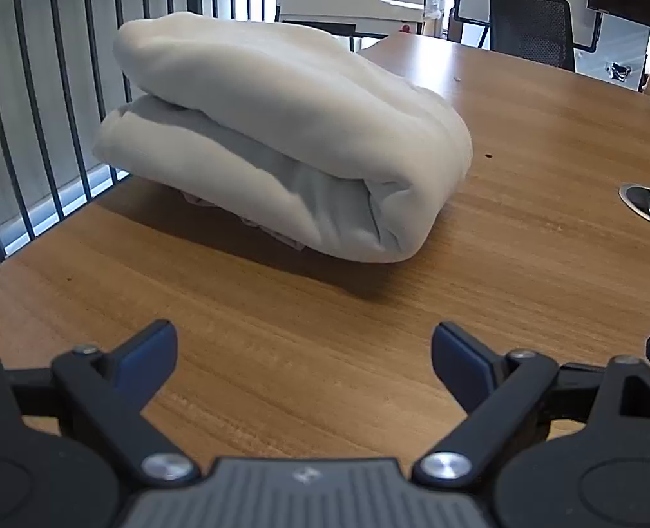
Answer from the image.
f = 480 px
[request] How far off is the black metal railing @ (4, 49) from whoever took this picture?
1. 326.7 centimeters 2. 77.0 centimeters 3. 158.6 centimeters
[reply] 2. 77.0 centimeters
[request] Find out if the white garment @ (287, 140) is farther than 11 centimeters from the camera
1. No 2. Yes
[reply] 2. Yes
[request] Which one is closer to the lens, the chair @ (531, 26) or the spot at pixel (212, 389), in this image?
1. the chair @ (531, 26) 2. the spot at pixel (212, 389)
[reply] 2. the spot at pixel (212, 389)
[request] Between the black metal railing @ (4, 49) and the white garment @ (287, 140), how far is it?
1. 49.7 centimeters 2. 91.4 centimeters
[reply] 2. 91.4 centimeters
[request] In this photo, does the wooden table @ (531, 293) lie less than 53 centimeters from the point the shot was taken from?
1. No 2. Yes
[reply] 2. Yes
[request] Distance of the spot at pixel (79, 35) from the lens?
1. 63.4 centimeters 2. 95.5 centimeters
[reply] 2. 95.5 centimeters
